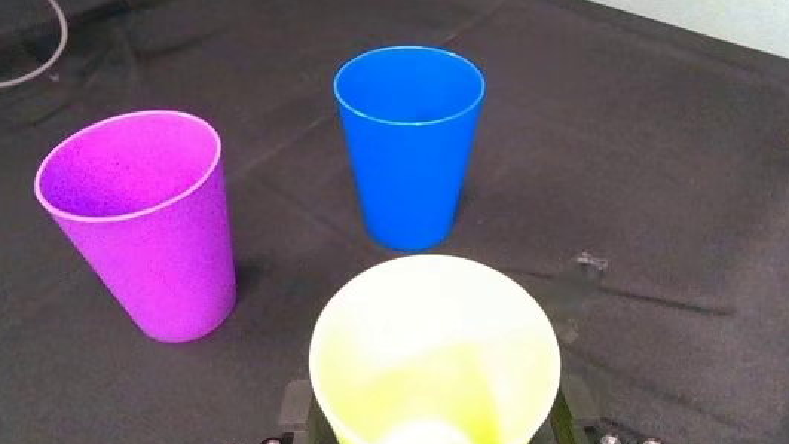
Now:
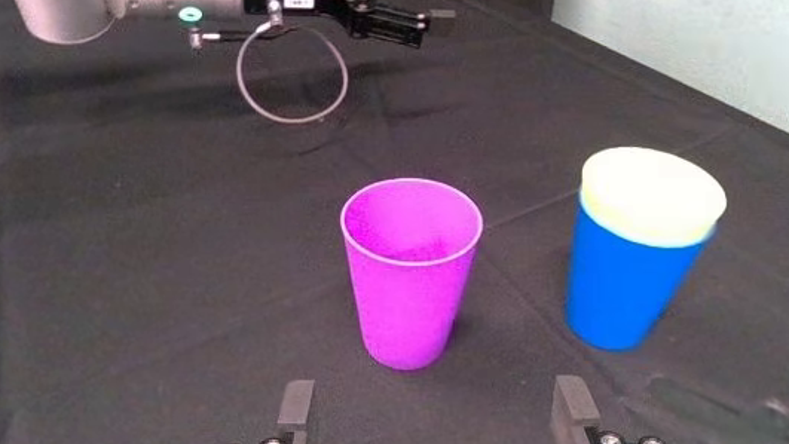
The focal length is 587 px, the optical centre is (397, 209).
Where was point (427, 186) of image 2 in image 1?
[153, 119]
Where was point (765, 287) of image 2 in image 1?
[561, 146]
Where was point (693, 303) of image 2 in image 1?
[495, 180]
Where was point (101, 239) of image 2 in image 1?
out of view
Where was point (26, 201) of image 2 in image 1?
out of view
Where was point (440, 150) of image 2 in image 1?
[207, 83]
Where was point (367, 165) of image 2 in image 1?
hidden
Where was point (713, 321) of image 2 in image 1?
[517, 192]
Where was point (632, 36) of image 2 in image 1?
out of view
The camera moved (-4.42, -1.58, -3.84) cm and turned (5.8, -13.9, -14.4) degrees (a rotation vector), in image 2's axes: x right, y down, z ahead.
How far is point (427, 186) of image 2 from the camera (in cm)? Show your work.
In image 1: (153, 119)
Lens distortion: small
Corrected for the turn = (153, 119) rotated by (-5.8, 13.9, 14.4) degrees = (328, 146)
Shift in x = 328 - 427 = -99 px
Pixels from centre = 328 - 397 = -69 px
Depth = (focal length * move right - pixels from centre * move ahead) / shift = (587 * (-4.42) - (-69) * (-3.84)) / (-99) = (-2594.54 - 264.96) / (-99) = -2859.5 / (-99) = 28.9 cm
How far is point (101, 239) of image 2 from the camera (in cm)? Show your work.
In image 1: out of view, so can't triangulate
Estimated depth ~ 36.7 cm
